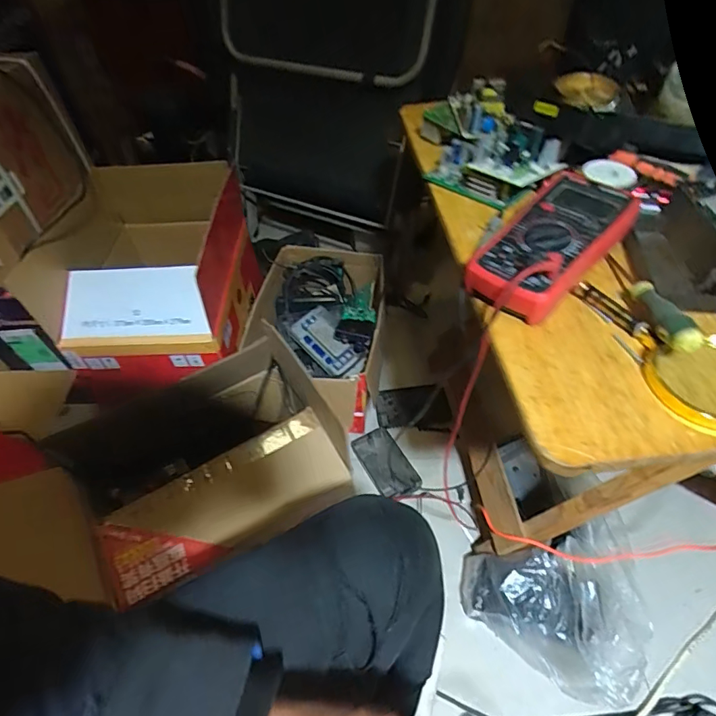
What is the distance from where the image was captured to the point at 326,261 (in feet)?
3.517

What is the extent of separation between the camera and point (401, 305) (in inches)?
46.44

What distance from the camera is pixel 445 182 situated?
581 mm

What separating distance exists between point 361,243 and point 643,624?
1086mm

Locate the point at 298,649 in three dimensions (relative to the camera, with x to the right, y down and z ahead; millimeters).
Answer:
(-43, 211, 331)

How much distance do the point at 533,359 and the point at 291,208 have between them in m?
0.996

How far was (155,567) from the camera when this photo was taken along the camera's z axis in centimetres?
54.9

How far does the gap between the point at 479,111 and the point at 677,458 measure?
0.459m

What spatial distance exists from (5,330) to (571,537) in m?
1.070

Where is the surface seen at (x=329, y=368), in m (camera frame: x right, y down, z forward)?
(-0.058, 0.021, 0.925)

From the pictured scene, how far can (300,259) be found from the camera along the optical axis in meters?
1.063

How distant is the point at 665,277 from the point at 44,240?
0.886 metres

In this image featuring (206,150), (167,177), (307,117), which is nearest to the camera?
(167,177)

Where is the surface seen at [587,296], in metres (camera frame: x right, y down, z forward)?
(0.215, -0.058, 0.430)

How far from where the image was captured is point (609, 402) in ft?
1.187

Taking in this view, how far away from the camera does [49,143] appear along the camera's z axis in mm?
806

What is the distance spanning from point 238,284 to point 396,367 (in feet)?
1.393

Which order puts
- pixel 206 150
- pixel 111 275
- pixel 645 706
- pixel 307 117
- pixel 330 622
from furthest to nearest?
pixel 206 150 > pixel 307 117 > pixel 111 275 > pixel 645 706 > pixel 330 622

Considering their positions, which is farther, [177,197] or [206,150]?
[206,150]

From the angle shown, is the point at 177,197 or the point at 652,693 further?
the point at 177,197

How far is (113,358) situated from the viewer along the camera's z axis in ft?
2.702

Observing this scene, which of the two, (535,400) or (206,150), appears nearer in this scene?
(535,400)

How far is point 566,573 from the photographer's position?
70.4 centimetres
